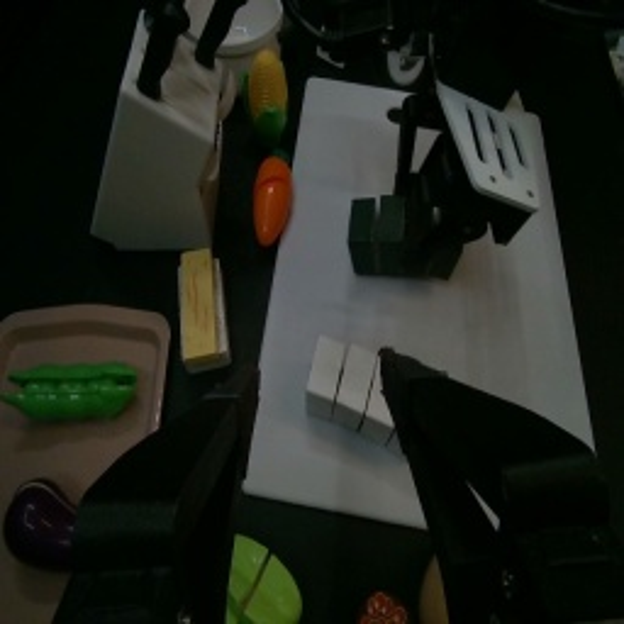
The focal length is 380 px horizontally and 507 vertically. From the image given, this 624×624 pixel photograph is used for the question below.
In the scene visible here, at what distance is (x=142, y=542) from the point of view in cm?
6.8

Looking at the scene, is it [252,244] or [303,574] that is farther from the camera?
[252,244]

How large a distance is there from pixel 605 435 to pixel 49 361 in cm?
45.5

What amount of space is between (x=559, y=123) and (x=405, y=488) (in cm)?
37.4

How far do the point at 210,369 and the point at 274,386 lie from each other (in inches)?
2.08

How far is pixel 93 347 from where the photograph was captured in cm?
31.7

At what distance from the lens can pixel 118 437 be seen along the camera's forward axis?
28.9 cm

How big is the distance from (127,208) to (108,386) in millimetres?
111

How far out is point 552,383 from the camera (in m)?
0.319

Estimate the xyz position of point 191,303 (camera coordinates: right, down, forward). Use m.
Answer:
(-0.096, -0.007, 0.303)

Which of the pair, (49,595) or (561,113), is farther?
(561,113)

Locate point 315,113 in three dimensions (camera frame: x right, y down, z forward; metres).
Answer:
(0.003, -0.170, 0.427)

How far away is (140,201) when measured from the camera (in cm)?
30.8

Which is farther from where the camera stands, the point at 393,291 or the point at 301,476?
the point at 393,291

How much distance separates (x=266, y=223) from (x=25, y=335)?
0.213 meters

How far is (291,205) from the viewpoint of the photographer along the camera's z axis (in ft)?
1.236

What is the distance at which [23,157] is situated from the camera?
15.47 inches

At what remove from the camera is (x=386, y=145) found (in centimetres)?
41.3

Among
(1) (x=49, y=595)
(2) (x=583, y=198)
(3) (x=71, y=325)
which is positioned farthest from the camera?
(2) (x=583, y=198)

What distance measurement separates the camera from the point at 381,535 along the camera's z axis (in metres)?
0.273

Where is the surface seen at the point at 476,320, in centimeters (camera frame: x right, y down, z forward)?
(14.5, 0.3, 33.9)

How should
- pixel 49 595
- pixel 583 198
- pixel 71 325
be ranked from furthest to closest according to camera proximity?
pixel 583 198
pixel 71 325
pixel 49 595

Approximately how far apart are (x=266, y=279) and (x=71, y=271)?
7.00 inches
